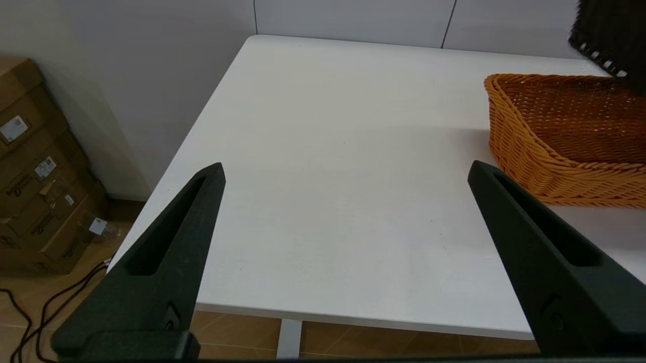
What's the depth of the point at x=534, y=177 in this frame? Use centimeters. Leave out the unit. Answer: 35.5
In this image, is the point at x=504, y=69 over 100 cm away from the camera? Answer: no
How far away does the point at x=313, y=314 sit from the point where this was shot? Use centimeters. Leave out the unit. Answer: 28.6
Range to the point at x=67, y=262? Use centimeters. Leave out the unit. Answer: 108.3
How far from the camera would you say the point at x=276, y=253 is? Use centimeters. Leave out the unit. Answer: 32.5
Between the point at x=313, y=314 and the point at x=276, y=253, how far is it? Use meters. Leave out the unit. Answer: 0.071
